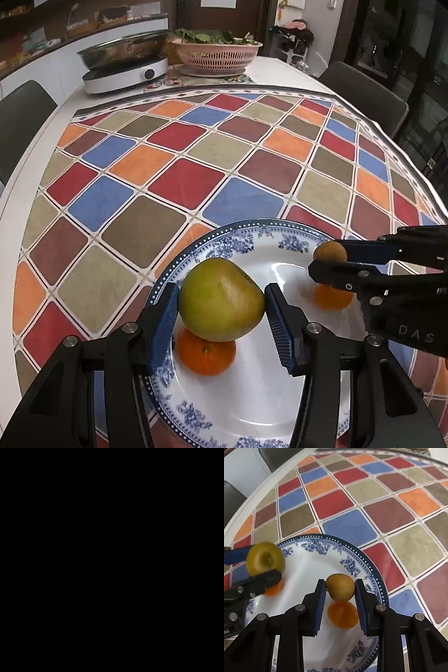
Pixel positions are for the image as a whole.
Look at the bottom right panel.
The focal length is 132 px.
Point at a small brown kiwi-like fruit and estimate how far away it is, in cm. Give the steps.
Location: (340, 587)
Edges: (340, 573), (340, 602)
Span in the image = 602 - 573 = 29 px
Actual span: about 2.5 cm
Distance from the camera = focal length * actual span / span in the image = 132 * 2.5 / 29 = 11.4 cm
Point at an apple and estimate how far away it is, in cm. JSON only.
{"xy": [265, 560], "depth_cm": 12.5}
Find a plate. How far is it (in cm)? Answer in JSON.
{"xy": [307, 559], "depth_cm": 18.3}
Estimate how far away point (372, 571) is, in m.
0.148
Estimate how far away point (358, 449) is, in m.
0.369
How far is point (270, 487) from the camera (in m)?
0.344
